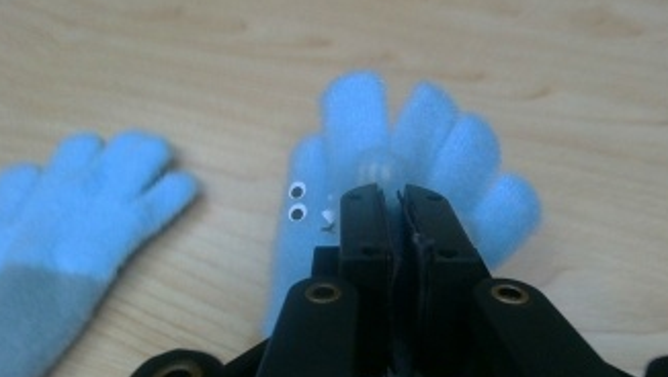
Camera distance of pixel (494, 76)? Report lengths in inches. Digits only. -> 9.1
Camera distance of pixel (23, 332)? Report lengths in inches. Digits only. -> 6.0
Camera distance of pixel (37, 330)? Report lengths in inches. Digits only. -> 6.0
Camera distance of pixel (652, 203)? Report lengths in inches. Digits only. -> 7.4
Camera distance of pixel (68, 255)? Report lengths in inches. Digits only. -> 6.7
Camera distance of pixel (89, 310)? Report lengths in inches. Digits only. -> 6.4
